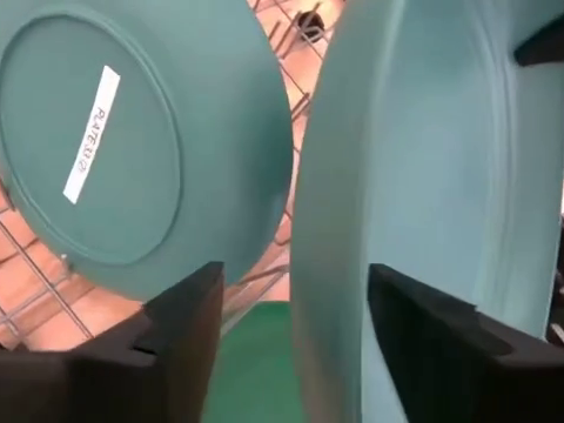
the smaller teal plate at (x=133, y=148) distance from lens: 212 mm
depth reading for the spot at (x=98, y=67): 202 mm
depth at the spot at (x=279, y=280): 440 mm
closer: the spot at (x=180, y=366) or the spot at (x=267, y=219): The spot at (x=180, y=366)
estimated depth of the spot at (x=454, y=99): 196 mm
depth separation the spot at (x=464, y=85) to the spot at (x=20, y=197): 67 mm
